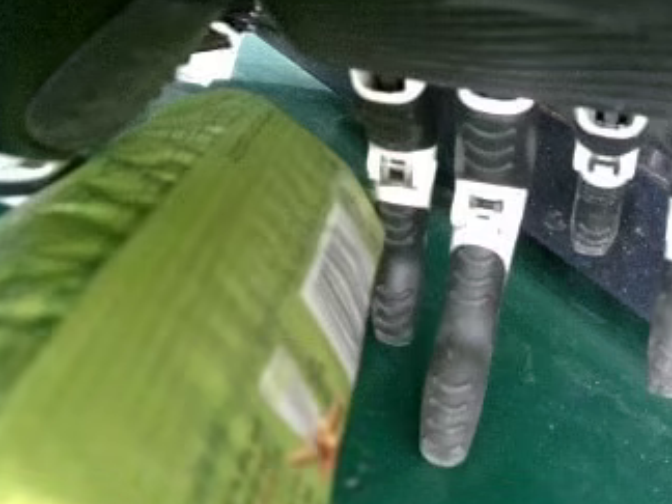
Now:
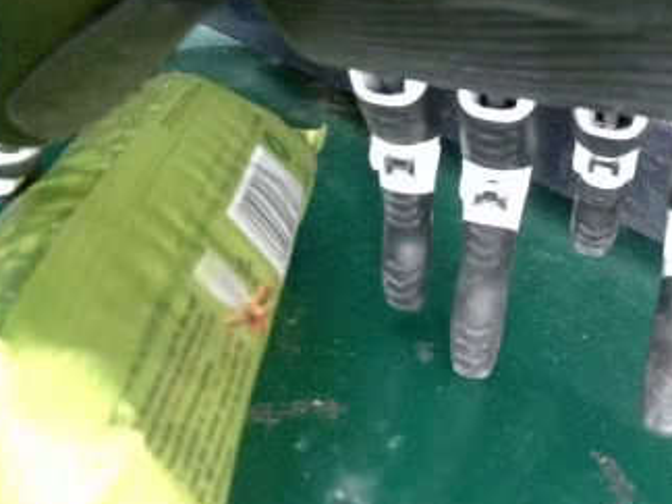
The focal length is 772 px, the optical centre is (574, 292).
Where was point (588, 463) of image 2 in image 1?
out of view
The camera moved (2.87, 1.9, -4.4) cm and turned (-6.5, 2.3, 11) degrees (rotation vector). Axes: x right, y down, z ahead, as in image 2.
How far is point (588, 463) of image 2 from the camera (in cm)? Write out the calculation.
In image 1: out of view, so can't triangulate
Depth ≈ 16.3 cm
